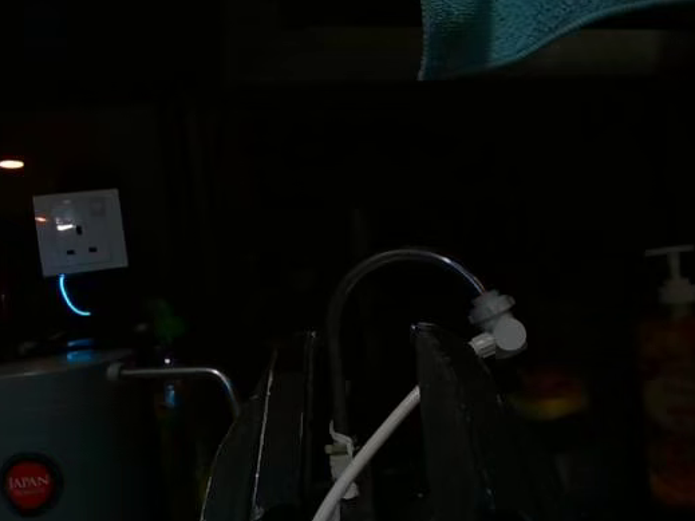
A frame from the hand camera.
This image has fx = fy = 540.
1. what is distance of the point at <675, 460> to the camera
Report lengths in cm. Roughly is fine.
57 cm
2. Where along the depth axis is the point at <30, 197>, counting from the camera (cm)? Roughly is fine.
54 cm
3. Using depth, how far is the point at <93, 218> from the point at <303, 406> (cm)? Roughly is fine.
54 cm
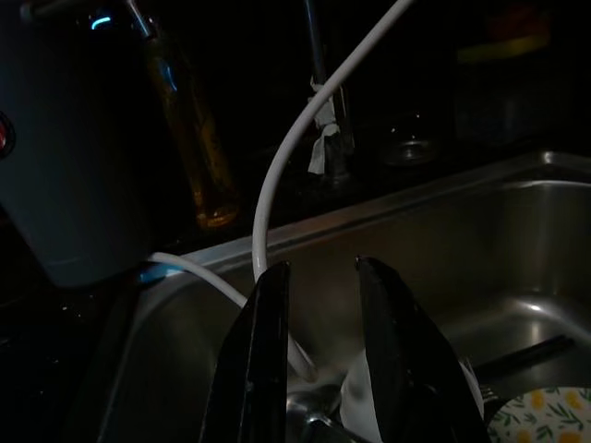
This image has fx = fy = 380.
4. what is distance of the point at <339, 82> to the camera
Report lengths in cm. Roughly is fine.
32 cm
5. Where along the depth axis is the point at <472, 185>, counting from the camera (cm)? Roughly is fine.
44 cm
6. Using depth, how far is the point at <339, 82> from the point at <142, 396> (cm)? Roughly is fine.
31 cm
